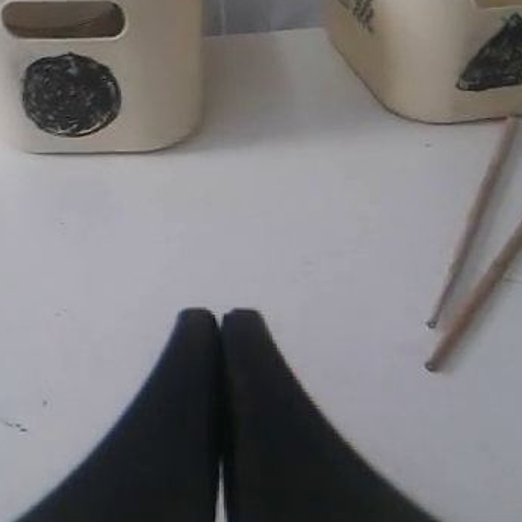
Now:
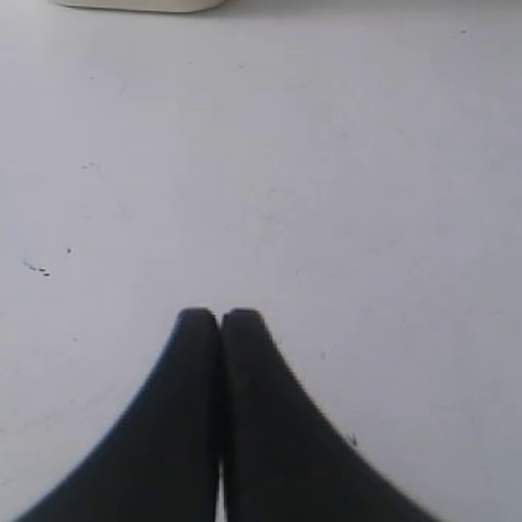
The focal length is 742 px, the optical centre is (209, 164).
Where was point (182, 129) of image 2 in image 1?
[151, 268]
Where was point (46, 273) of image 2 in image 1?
[22, 428]
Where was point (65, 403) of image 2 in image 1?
out of view
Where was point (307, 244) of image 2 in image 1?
hidden
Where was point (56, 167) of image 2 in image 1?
[29, 317]
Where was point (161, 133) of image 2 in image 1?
[130, 274]
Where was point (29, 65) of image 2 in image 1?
[0, 215]
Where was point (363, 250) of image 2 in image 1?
[334, 378]
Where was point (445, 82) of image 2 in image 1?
[399, 201]
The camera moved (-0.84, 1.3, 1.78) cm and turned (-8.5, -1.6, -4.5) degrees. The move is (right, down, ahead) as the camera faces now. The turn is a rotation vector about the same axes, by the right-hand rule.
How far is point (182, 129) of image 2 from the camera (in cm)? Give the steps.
Match in image 1: (151, 268)
Lens distortion: small
With the camera's turn undone = (151, 268) rotated by (8.5, 1.6, 4.5) degrees = (169, 153)
Disparity in y = 153 − 129 = 24 px
Pixels from centre = 153 − 164 = -11 px
Depth = (focal length × move down − pixels from centre × move ahead) / disparity = (742 × 1.3 − (-11) × 1.78) / 24 = (964.6 − (-19.58)) / 24 = 984.18 / 24 = 41.0 cm
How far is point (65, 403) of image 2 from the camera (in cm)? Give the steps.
Match in image 1: out of view, so can't triangulate
Depth ≈ 27.7 cm
